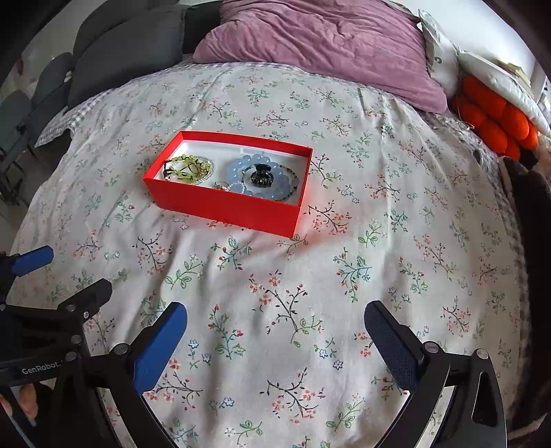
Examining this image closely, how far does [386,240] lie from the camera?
0.774 feet

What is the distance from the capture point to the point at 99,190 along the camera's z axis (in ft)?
0.810

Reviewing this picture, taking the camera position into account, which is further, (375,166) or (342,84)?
(342,84)

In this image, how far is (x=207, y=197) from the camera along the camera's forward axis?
0.203 metres

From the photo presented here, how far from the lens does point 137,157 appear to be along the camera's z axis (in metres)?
0.281

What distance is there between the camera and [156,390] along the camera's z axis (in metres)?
0.143

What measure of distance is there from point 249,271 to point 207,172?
12.1 centimetres

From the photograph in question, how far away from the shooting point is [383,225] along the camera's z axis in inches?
9.55

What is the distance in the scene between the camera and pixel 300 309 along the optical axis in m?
0.195

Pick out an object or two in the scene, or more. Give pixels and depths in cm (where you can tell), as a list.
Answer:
- yellow-green bead bracelet (188, 169)
- person (29, 396)
- pale blue bead bracelet (276, 190)
- open red box (224, 207): 21.2 cm
- orange knotted cushion (496, 115)
- purple pillow (320, 45)

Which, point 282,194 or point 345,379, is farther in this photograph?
point 282,194

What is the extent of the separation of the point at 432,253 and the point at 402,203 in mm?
83

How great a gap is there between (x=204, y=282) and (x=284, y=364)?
112 millimetres

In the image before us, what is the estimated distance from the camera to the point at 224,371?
0.162 meters

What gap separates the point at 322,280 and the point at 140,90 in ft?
2.113

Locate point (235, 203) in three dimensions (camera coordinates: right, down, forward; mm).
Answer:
(-40, -38, 204)

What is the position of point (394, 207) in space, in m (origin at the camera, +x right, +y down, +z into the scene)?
(0.164, -0.048, 0.261)

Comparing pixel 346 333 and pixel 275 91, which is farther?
pixel 275 91
